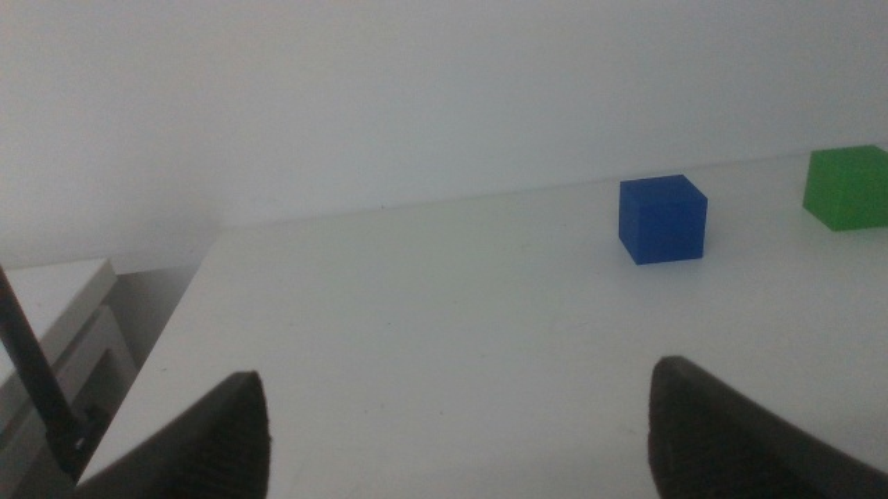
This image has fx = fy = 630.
> width check, the blue cube near (661, 201) vs 10 centimeters: is it wider
Answer yes or no.
No
> How far from the camera would you say the green cube near (847, 189) is?
Roughly 48.9 centimeters
